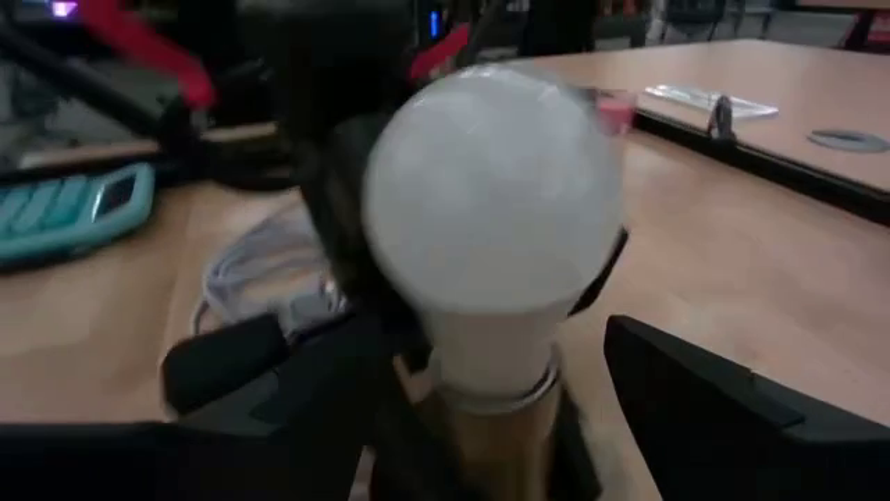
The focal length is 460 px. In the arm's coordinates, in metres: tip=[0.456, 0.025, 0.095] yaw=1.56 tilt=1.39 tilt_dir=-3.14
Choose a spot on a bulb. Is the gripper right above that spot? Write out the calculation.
Bulb: at (492, 216)
Spot straight below the gripper: (490, 362)
Error right in the picture ≈ 0.000 m
Error up in the picture ≈ -0.007 m (measured parallel to the ground, though from here the point appears above the landing spot)
Picture right, in the arm's axes = (cos(yaw), sin(yaw)) = (cos(1.56), sin(1.56)) = (0.011, 1.000)
Picture up, in the arm's axes = (-sin(yaw), cos(yaw)) = (-1.000, 0.011)
Move = error right × picture right + error up × picture up = 0.000 × (0.011, 1.000) + (-0.007) × (-1.000, 0.011) = (0.007, 0.000) m
Target = tip + move = (0.456, 0.025) + (0.007, 0.000) = (0.463, 0.025) m
Length of the move = √(0.007² + 0.000²) = 0.007 m
Lined up (within 0.02 m)? 0.007 < 0.02, so yes
